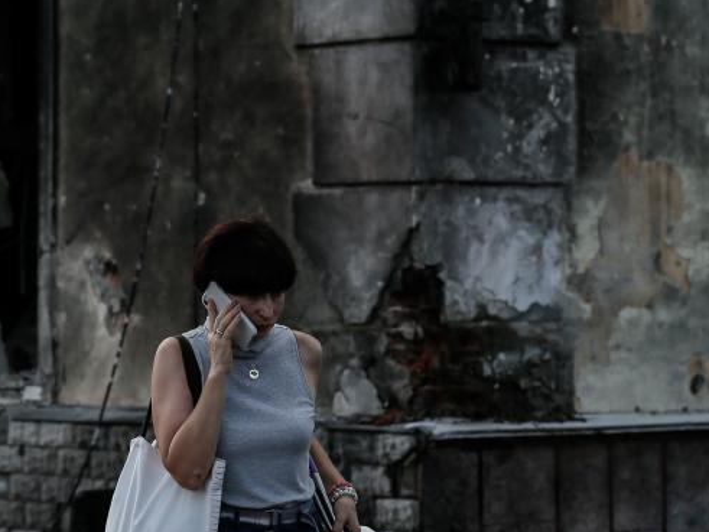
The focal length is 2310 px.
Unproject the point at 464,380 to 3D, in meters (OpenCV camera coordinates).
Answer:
(0.45, 0.47, 9.47)

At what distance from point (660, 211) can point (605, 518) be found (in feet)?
4.44

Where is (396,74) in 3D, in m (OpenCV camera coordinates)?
(0.17, -0.78, 9.41)

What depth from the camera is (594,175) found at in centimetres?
982

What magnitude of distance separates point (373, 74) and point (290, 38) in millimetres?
512

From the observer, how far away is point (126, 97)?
1059cm

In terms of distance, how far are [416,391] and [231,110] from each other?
1.56 metres

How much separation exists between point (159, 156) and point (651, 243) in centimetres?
224

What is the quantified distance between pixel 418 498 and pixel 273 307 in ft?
12.7

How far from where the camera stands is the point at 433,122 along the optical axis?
9.43 m

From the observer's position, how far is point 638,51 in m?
9.99

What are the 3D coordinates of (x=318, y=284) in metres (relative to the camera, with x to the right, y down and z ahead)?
(-0.15, 0.08, 9.71)

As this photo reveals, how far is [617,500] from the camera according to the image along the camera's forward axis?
9753 mm

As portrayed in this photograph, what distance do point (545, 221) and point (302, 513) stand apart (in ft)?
14.2

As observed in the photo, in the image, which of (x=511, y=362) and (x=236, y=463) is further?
(x=511, y=362)

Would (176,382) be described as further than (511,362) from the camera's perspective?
No

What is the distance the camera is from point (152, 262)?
10.5 m

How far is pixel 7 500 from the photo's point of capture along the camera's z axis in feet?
36.5

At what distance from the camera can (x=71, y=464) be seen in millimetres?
10723

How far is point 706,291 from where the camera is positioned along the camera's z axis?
10.1 m
